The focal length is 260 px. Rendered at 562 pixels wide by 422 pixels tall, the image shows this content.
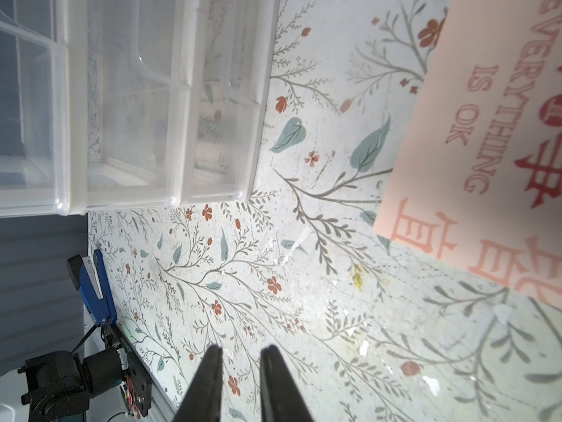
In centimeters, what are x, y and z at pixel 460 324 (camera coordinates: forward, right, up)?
(14.6, 9.1, -5.4)

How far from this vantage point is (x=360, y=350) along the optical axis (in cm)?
17.7

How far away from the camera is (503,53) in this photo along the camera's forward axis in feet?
0.431

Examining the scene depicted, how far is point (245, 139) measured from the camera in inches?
8.69

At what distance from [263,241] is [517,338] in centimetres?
15.5

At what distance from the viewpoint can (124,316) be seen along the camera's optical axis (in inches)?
17.21

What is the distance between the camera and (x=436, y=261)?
0.151 meters

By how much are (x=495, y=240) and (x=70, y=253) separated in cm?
77.3

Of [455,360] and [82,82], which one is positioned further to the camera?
[455,360]

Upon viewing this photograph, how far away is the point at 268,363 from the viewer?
3.24 inches

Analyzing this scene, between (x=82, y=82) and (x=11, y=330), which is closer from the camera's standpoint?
(x=82, y=82)

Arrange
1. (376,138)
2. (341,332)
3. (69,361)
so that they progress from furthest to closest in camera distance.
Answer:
(69,361) → (341,332) → (376,138)

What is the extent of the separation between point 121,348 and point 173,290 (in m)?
0.226

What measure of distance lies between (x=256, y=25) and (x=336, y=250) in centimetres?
18.0

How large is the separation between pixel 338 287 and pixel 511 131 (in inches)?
4.58

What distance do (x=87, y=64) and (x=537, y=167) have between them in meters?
0.210

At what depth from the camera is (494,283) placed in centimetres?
13.8

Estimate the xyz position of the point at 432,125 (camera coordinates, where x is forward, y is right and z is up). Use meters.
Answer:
(0.148, 0.078, 0.042)

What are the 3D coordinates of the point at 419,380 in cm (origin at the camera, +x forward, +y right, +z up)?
(15.8, 7.7, -9.0)

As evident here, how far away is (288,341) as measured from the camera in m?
0.212

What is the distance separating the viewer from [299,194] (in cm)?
19.8

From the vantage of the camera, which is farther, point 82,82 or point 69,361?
point 69,361

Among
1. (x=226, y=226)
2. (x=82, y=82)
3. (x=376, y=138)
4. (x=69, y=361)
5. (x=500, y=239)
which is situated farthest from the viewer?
(x=69, y=361)
